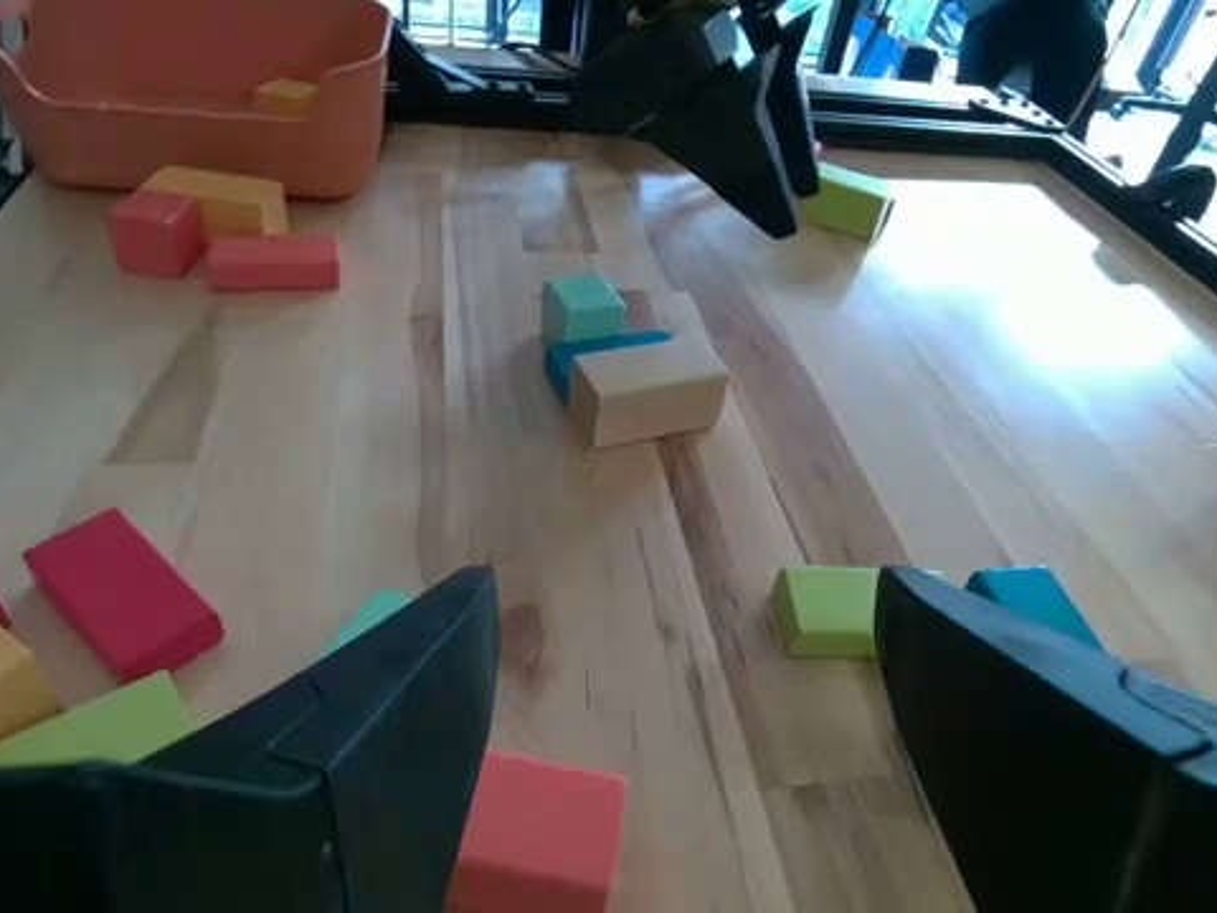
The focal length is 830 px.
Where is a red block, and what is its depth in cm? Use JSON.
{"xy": [128, 599], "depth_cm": 24.5}
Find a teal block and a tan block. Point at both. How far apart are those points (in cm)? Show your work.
Teal block: at (1023, 587), depth ≈ 27.6 cm
Tan block: at (650, 389), depth ≈ 33.4 cm
Offset across the image ≈ 14.1 cm
Depth offset = 33.4 - 27.6 = 5.8 cm
Total distance = √(offset across the image² + depth offset²) = √(14.1² + 5.8²) = 15.2 cm
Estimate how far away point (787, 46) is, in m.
0.353
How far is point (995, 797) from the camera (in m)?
0.078
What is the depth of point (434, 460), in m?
0.328
